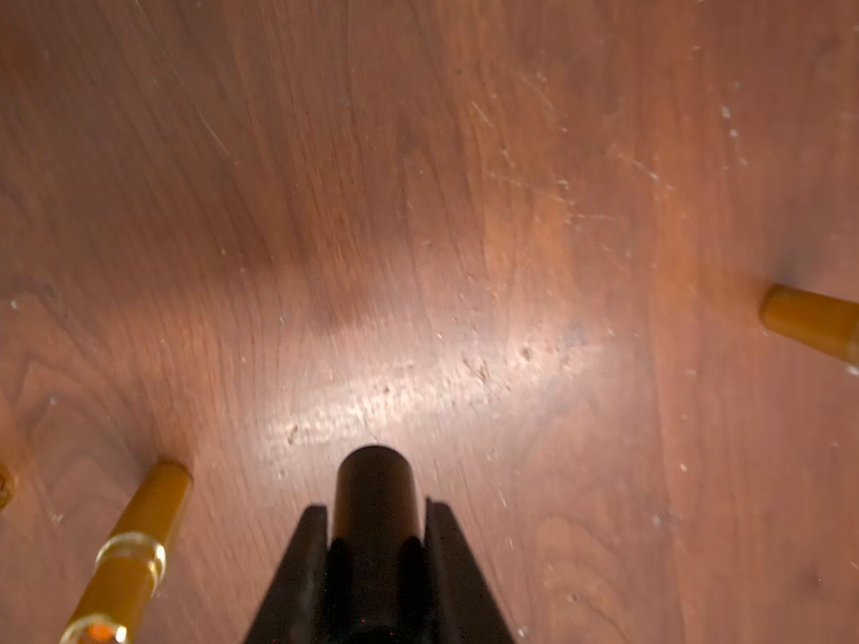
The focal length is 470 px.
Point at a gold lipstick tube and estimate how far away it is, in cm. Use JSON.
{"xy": [100, 631], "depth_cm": 12.0}
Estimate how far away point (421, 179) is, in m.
0.162
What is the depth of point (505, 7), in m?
0.155
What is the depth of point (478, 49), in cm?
15.6
